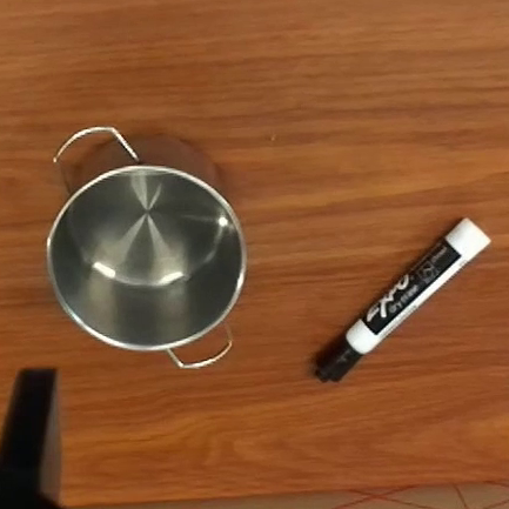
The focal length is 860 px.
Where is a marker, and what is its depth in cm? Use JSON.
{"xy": [402, 300], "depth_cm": 49.1}
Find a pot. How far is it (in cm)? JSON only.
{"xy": [147, 259], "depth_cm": 47.7}
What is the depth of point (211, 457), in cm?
54.3
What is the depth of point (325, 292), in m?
0.493
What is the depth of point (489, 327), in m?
0.503
